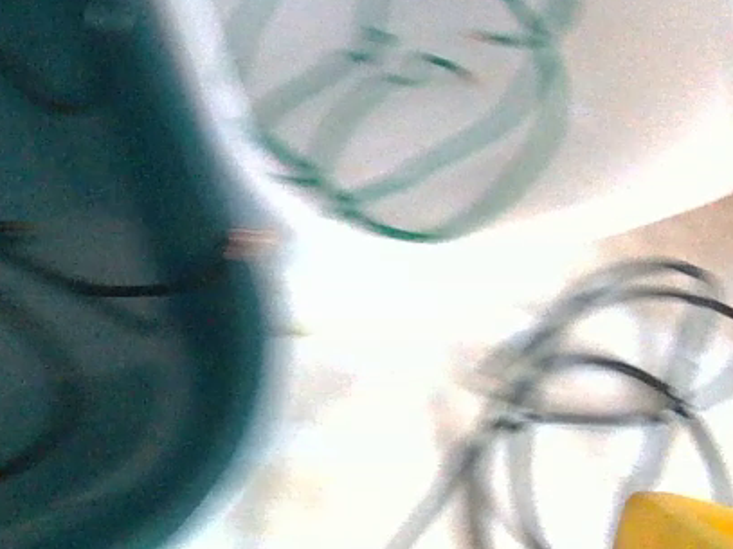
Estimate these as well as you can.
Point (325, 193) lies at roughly 23.0 cm from the camera.
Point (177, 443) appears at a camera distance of 19.0 cm.
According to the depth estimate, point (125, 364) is 19.5 cm from the camera.
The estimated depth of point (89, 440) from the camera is 18.7 cm.
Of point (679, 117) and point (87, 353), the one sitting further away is point (679, 117).
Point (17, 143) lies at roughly 20.7 cm from the camera.
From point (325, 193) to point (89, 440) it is 10.4 cm.
